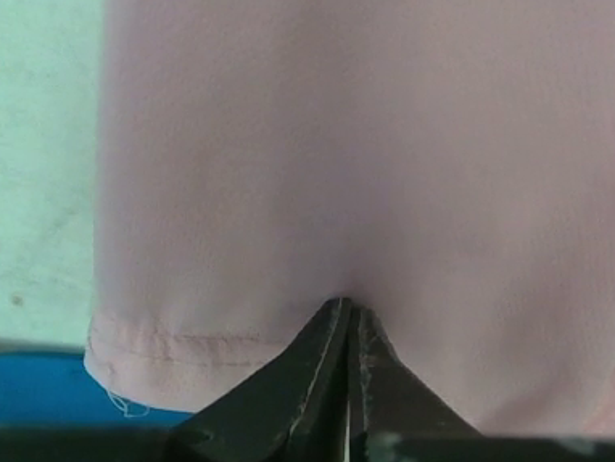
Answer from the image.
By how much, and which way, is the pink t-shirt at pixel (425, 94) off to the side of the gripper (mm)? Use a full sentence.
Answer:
With respect to the gripper tips, the lateral displacement of the pink t-shirt at pixel (425, 94) is 15 millimeters to the right.
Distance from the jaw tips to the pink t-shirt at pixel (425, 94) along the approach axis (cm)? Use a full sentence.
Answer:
The forward distance from the fingertips along the tool axis to the pink t-shirt at pixel (425, 94) is 1.8 centimeters.
